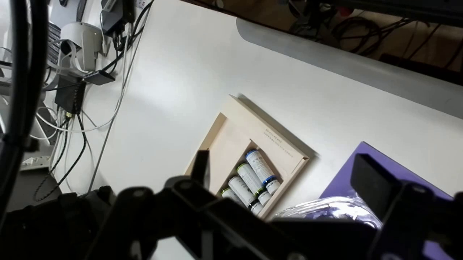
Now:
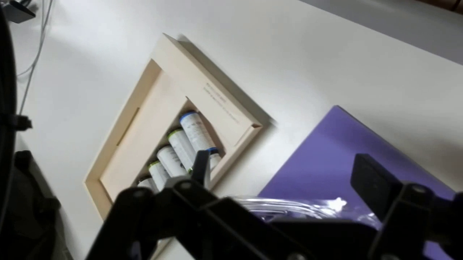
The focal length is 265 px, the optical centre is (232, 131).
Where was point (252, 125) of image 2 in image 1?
[303, 157]
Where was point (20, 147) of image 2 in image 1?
[100, 183]
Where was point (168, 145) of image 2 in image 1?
[237, 175]
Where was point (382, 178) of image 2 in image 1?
on the gripper
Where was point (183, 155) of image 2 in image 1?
[250, 182]
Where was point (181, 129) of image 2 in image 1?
[246, 163]
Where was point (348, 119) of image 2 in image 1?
[373, 151]
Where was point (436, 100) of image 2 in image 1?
[432, 136]
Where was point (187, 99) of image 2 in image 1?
[251, 141]
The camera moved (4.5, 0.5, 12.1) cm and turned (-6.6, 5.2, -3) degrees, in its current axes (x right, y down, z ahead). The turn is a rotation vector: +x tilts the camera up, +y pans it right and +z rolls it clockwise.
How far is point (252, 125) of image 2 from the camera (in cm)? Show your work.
Match in image 1: (303, 157)
Lens distortion: small
Without the rotation = (303, 157) rotated by (6.6, -5.2, 3) degrees = (277, 129)
Parallax in x = 277 - 252 = 25 px
Pixels from centre = 277 - 232 = 45 px
Depth = (focal length * move right - pixels from centre * move ahead) / parallax = (265 * 4.5 - 45 * 12.1) / 25 = (1192.5 - 544.5) / 25 = 648 / 25 = 25.9 cm
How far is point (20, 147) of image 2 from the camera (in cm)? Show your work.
Match in image 1: (100, 183)
Lens distortion: small
Without the rotation = (100, 183) rotated by (6.6, -5.2, 3) degrees = (69, 146)
Parallax in x = 69 - 20 = 49 px
Pixels from centre = 69 - 232 = -163 px
Depth = (focal length * move right - pixels from centre * move ahead) / parallax = (265 * 4.5 - (-163) * 12.1) / 49 = (1192.5 - (-1972.3)) / 49 = 3164.8 / 49 = 64.6 cm
